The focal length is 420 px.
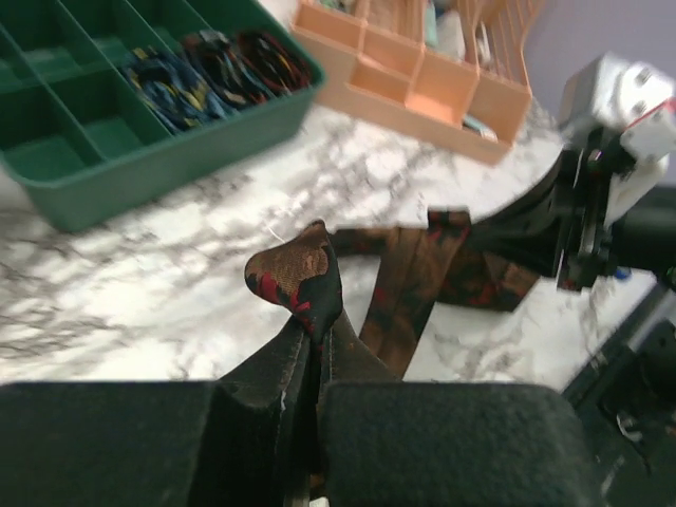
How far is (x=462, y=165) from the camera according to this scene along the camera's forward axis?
1.892ft

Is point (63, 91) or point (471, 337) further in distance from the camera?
point (471, 337)

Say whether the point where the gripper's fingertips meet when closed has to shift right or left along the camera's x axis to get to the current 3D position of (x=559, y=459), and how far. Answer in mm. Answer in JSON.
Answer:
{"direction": "right", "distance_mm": 23}

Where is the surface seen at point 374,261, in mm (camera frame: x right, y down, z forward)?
(36, 3, 451)

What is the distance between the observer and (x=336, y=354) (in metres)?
0.095

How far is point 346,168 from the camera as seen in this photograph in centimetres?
50.4

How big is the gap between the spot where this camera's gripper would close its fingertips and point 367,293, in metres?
0.283

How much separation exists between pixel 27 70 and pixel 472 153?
510 millimetres

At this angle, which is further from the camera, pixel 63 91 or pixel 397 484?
pixel 63 91

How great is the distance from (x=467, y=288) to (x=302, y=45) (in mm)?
329

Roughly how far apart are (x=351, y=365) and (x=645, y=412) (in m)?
0.526

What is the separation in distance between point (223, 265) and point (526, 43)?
67.4 centimetres

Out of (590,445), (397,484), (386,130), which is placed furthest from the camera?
(386,130)

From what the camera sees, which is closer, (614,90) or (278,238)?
(614,90)

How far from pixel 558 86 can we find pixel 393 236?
0.556 metres

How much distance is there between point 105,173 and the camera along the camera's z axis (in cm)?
31.6

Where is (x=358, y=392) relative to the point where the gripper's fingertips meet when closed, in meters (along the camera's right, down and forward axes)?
(0.008, -0.008, -0.115)

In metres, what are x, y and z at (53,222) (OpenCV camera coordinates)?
(-0.240, -0.030, 0.341)

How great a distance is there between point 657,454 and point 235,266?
489 millimetres

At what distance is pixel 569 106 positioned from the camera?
211mm

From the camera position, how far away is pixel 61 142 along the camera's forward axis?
1.287 ft

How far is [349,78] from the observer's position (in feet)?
1.649

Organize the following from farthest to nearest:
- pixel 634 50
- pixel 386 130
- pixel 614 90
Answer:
pixel 634 50 → pixel 386 130 → pixel 614 90

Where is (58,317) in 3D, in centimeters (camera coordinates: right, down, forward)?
(-22.7, 4.7, 32.8)

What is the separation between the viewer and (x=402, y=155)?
1.796 feet

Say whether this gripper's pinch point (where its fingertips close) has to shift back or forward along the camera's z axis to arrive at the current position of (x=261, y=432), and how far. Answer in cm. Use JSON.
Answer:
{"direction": "back", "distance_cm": 10.2}

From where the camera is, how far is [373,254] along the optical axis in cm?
42.5
